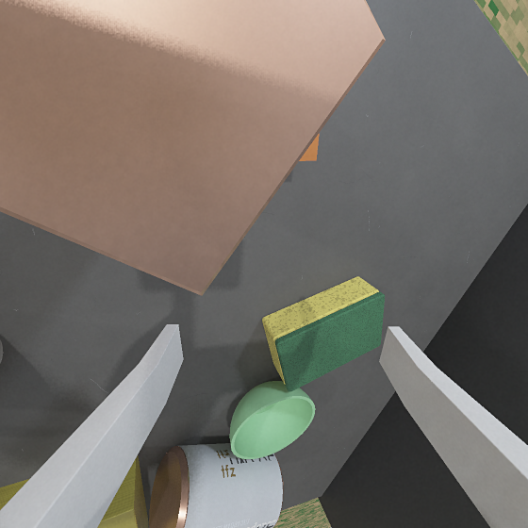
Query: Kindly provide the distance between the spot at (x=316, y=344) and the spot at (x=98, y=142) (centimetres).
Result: 20.8 cm
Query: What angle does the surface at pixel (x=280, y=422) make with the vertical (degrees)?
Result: 31°
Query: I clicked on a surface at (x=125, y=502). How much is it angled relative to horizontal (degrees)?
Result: 90°
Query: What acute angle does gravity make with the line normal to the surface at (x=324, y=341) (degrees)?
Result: 0°
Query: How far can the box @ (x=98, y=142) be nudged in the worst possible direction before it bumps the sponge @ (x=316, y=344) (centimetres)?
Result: 13.5 cm
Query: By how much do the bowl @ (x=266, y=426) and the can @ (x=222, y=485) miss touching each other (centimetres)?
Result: 0.4 cm
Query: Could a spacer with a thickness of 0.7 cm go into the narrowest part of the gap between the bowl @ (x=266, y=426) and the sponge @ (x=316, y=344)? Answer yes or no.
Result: no
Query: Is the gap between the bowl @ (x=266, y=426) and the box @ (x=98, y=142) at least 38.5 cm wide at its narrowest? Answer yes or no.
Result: no
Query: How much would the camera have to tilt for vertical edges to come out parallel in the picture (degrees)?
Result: 55°
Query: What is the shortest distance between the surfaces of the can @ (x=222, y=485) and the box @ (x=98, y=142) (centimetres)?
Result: 23.5 cm
